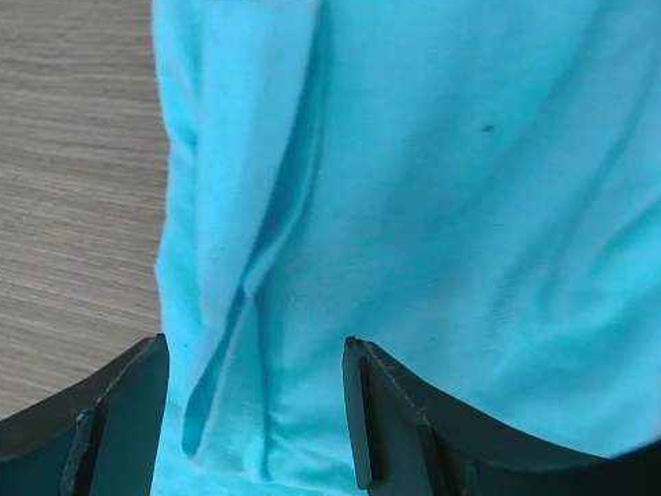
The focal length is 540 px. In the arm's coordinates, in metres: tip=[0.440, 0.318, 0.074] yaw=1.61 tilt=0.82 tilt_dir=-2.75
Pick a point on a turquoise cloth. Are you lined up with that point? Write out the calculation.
Turquoise cloth: at (434, 161)
Where the gripper would land if it went straight down: (296, 327)
Gap right in the image ≈ 0.043 m
Gap up in the image ≈ 0.054 m
Image right, in the arm's axes = (cos(yaw), sin(yaw)) = (cos(1.61), sin(1.61)) = (-0.039, 0.999)
Image up, in the arm's axes = (-sin(yaw), cos(yaw)) = (-0.999, -0.039)
Move = gap right · image right + gap up · image up = 0.043 · (-0.039, 0.999) + 0.054 · (-0.999, -0.039) = (-0.056, 0.041) m
Goal = tip + move = (0.440, 0.318) + (-0.056, 0.041) = (0.384, 0.359) m
Length of the move = √((-0.056)² + 0.041²) = 0.069 m
Lined up (within 0.02 m)? 0.069 ≥ 0.02, so no
